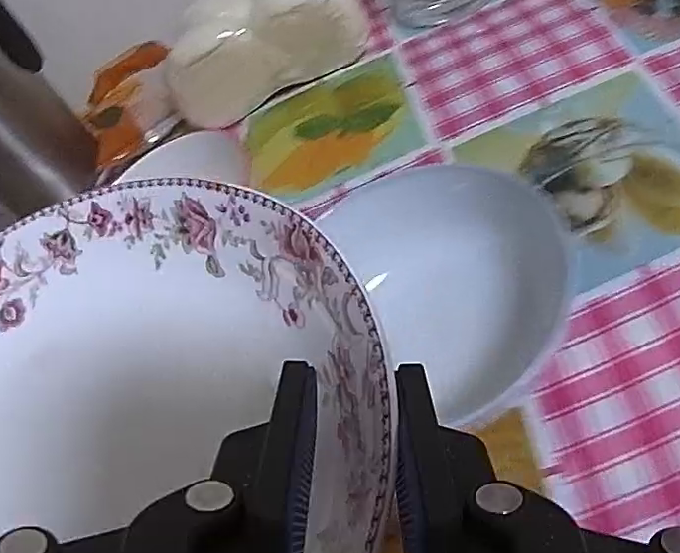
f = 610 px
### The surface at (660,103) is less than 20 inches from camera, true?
yep

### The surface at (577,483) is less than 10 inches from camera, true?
yep

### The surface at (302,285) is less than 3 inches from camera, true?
nope

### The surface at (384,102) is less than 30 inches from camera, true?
yep

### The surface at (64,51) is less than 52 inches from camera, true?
yep

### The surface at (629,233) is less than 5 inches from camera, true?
nope

